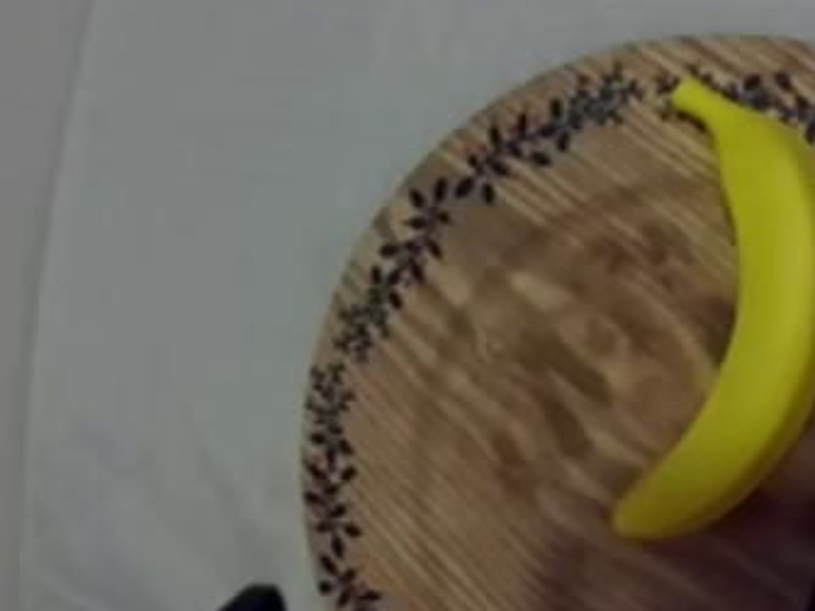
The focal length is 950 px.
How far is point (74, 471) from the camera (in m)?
0.480
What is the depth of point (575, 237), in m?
0.353
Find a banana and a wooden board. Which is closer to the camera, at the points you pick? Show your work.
Banana: pixel (755, 322), depth ≈ 29.3 cm
Wooden board: pixel (512, 383), depth ≈ 36.6 cm
Compare the depths: 29.3 < 36.6
Closer to the camera: banana
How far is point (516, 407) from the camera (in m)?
0.366
